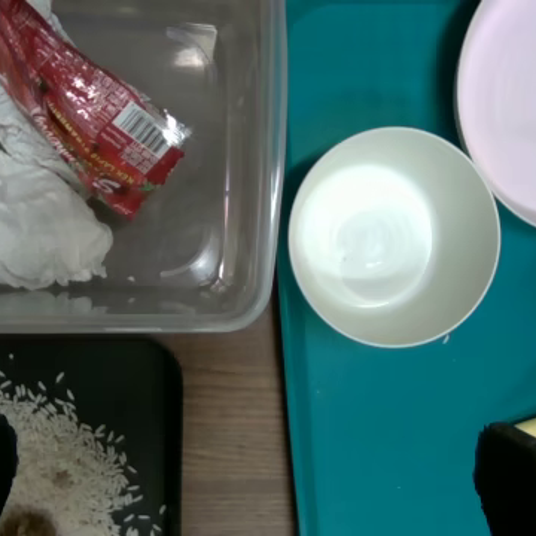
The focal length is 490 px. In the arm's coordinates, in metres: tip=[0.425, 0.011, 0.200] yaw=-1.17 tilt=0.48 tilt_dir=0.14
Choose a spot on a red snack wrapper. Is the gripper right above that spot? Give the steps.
Red snack wrapper: at (118, 139)
Spot straight below the gripper: (200, 327)
Error right in the image ≈ -0.048 m
Error up in the image ≈ 0.105 m
Image right, in the arm's axes = (cos(yaw), sin(yaw)) = (cos(-1.17), sin(-1.17)) = (0.390, -0.921)
Image up, in the arm's axes = (-sin(yaw), cos(yaw)) = (0.921, 0.390)
Move = error right × image right + error up × image up = -0.048 × (0.390, -0.921) + 0.105 × (0.921, 0.390) = (0.078, 0.085) m
Target = tip + move = (0.425, 0.011) + (0.078, 0.085) = (0.503, 0.096) m
Length of the move = √(0.078² + 0.085²) = 0.115 m
Lined up (within 0.02 m)? 0.115 ≥ 0.02, so no
